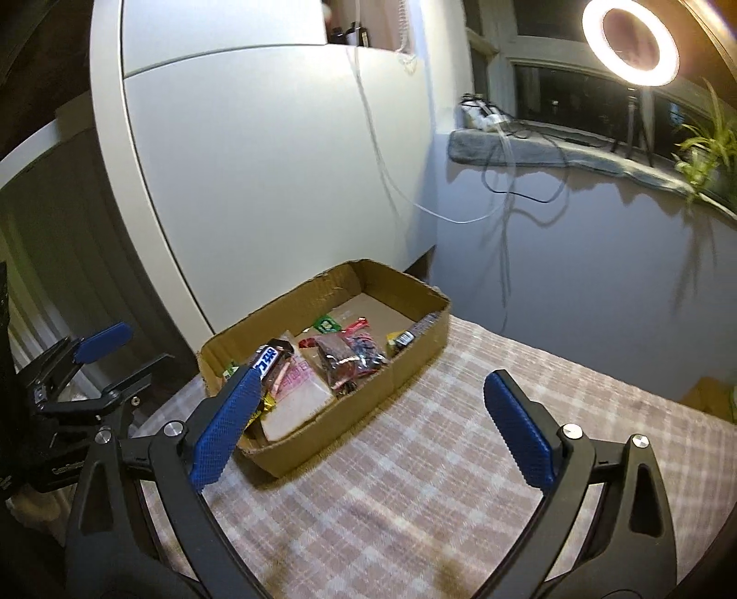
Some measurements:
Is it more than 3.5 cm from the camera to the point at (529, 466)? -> yes
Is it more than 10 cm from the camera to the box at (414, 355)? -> yes
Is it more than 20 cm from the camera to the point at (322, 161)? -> yes
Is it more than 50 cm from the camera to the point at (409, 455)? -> no
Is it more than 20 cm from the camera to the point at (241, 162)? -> yes
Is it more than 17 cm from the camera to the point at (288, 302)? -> yes
